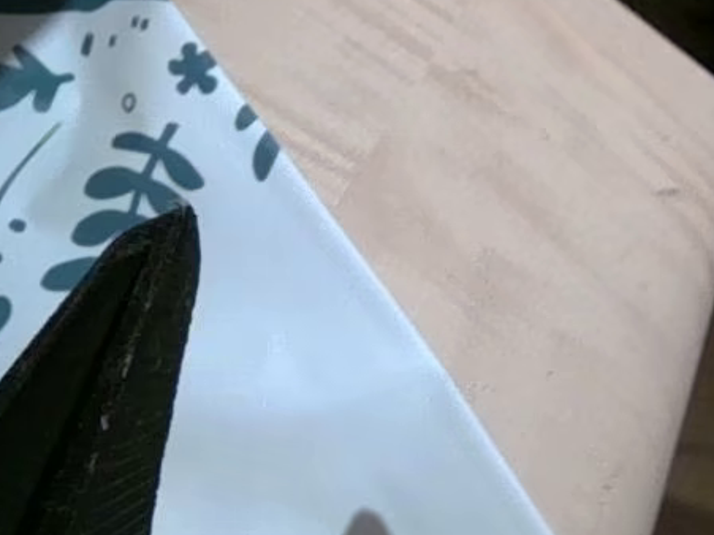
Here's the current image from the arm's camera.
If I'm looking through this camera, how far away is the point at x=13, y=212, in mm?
The range from the camera to the point at x=13, y=212 is 233 millimetres.
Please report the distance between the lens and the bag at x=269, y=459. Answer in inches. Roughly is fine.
Looking through the camera, the bag at x=269, y=459 is about 9 inches away.
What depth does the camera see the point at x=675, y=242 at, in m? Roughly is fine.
From where the picture was taken, the point at x=675, y=242 is about 0.33 metres away.
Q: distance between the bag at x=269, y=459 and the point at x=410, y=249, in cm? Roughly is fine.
Measured in 3D, the distance from the bag at x=269, y=459 to the point at x=410, y=249 is 7 centimetres.
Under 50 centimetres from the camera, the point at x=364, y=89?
yep
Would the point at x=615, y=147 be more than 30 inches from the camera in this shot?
nope
